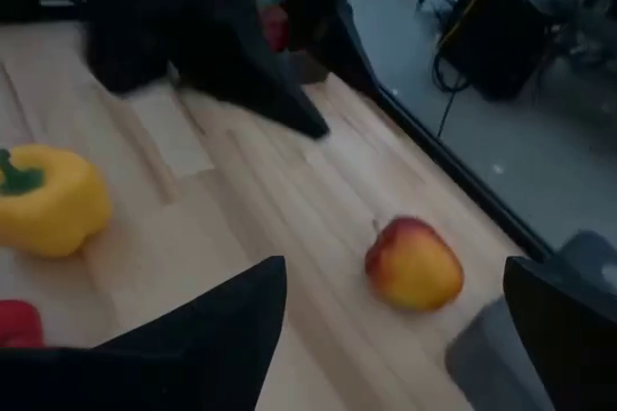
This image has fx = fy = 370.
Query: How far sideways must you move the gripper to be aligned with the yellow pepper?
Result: 225 mm to the left.
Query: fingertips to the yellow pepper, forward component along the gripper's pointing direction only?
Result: Approx. 143 mm.
